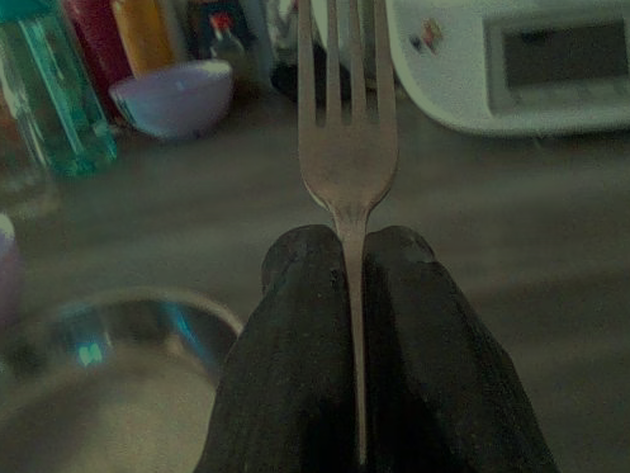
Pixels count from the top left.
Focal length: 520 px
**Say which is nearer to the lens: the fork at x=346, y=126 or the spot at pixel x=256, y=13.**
fork at x=346, y=126

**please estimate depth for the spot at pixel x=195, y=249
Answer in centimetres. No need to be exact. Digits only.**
35

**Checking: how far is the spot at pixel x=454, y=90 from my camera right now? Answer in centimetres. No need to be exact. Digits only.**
40

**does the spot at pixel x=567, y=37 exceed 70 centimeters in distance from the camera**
no

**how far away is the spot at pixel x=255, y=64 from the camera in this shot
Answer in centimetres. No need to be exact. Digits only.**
64

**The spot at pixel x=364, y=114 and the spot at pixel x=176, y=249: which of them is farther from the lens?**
spot at pixel x=176, y=249

